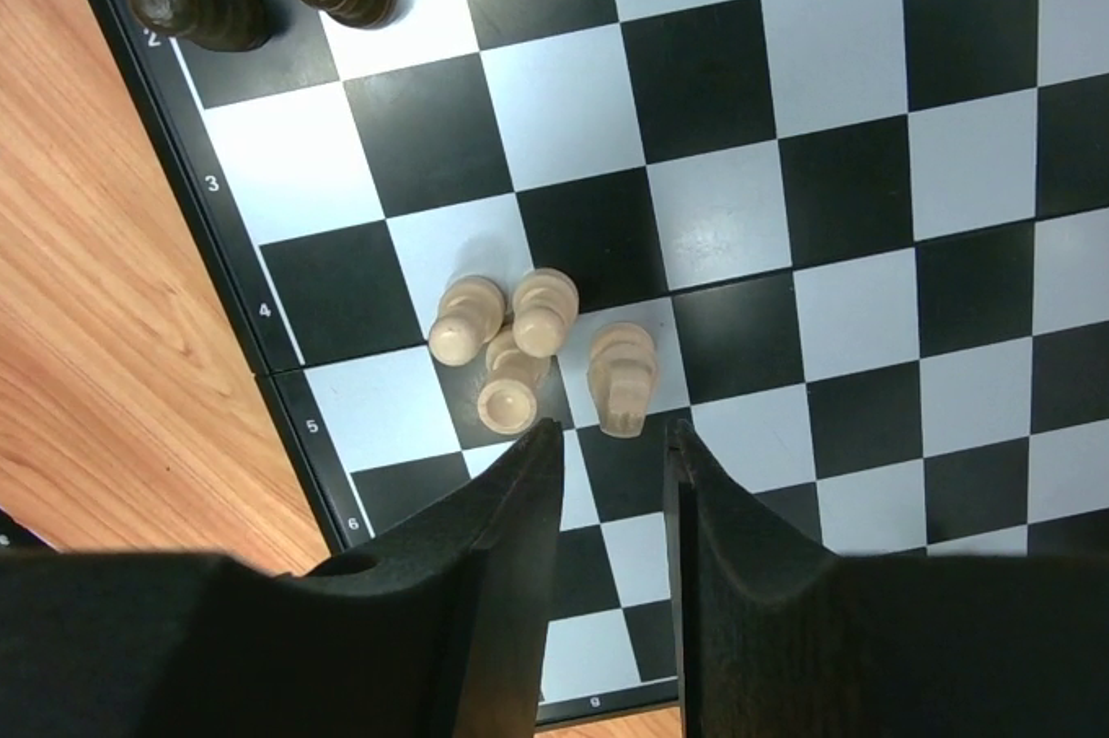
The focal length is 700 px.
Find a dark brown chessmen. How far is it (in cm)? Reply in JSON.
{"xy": [203, 8], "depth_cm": 13.0}
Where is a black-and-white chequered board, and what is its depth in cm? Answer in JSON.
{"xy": [928, 183], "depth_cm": 17.1}
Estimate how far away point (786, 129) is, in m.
0.164
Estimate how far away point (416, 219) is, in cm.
16.7
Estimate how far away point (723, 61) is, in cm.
15.8
